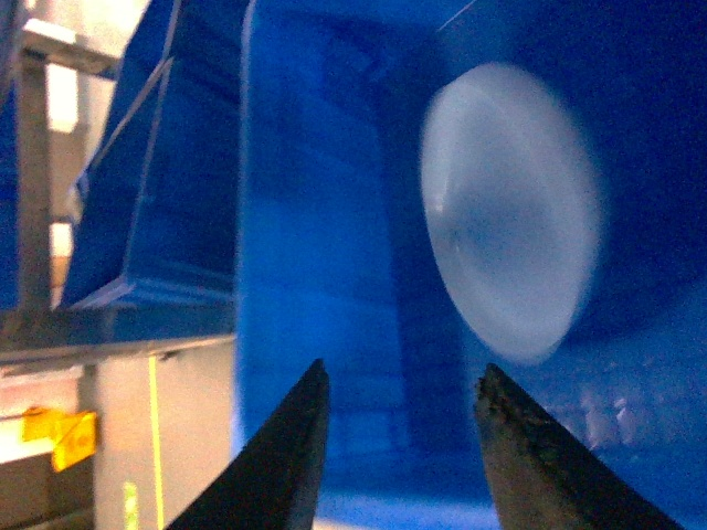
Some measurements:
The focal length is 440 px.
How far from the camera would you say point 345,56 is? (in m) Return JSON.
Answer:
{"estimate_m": 0.434}
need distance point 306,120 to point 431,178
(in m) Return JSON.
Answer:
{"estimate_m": 0.128}
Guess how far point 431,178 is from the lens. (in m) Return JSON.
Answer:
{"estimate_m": 0.362}
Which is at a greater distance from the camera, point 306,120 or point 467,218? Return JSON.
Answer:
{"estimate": "point 306,120"}
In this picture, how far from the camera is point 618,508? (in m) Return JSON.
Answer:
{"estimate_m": 0.062}
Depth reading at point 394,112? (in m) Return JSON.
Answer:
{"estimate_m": 0.450}
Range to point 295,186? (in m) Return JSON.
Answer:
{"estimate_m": 0.363}
